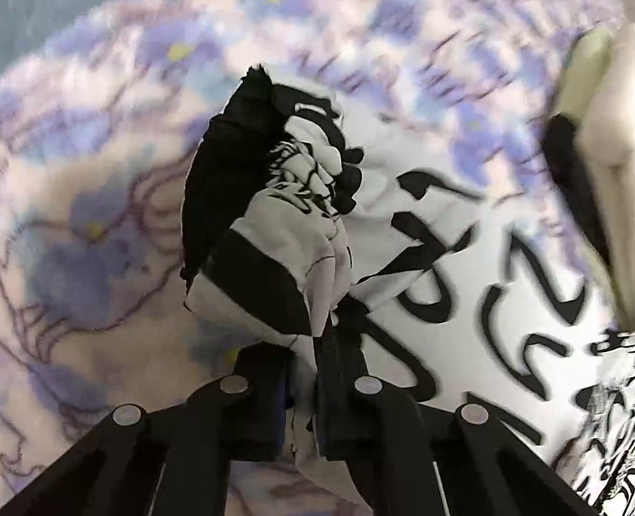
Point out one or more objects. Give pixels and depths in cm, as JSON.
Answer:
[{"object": "black-and-white printed garment", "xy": [452, 256], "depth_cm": 18.3}]

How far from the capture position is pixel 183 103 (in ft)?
0.511

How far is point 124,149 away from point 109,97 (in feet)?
0.116

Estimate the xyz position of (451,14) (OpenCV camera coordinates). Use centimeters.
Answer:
(12.6, -21.3, 23.4)

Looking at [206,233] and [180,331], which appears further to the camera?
[180,331]

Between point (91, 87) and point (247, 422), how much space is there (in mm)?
180

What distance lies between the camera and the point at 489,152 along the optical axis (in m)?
0.224

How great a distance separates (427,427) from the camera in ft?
0.230

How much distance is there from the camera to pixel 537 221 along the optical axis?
226 mm

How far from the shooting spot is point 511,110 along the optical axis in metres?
0.240

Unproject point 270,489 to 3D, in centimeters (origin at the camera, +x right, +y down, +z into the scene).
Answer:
(-2.1, 11.7, 14.4)

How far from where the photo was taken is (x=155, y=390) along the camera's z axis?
0.133 m

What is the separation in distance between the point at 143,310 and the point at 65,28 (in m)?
0.186

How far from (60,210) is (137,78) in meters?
0.082

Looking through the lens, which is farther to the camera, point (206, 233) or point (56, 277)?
point (56, 277)

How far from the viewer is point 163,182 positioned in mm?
145

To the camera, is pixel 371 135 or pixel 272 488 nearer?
pixel 272 488

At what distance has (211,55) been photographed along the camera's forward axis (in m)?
0.166
